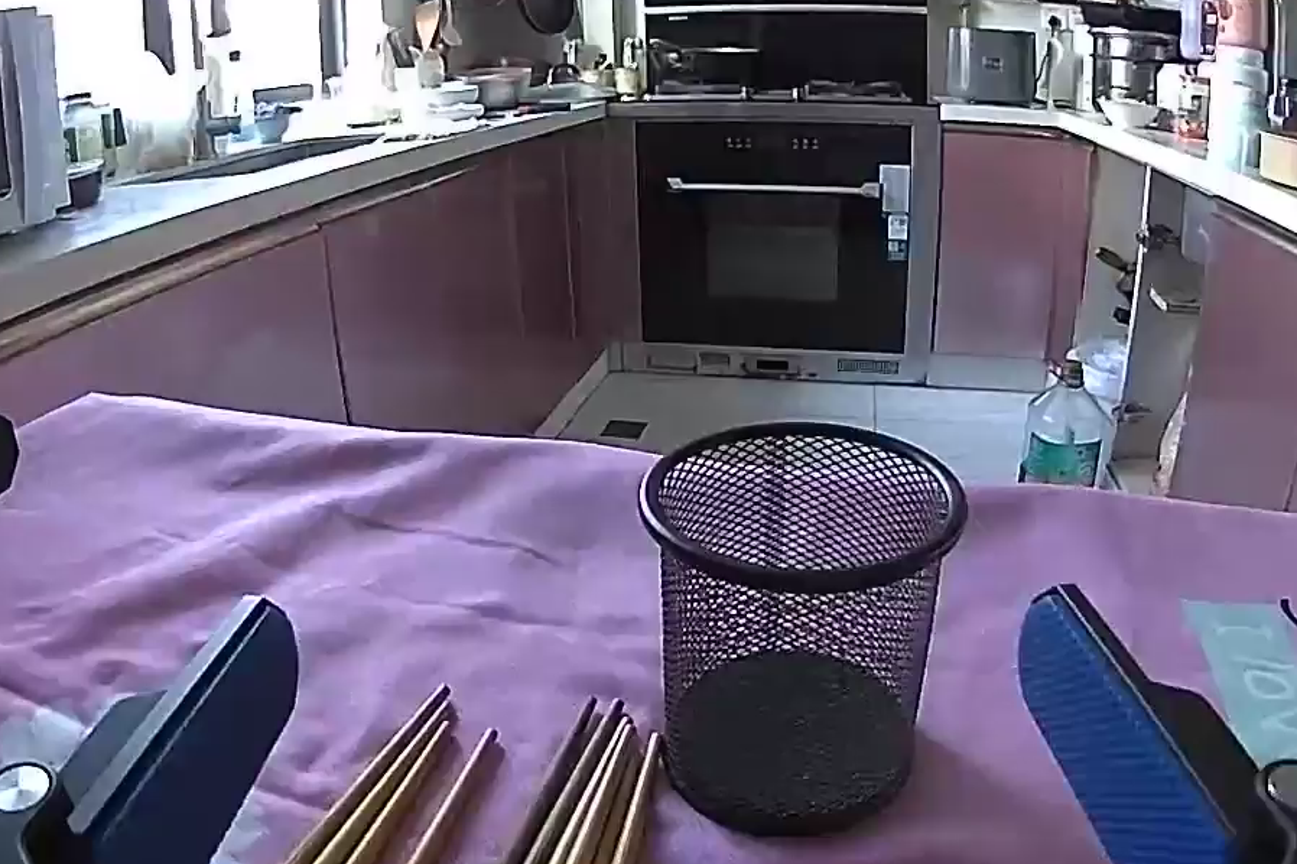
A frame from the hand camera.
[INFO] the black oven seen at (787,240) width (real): 3 ft.
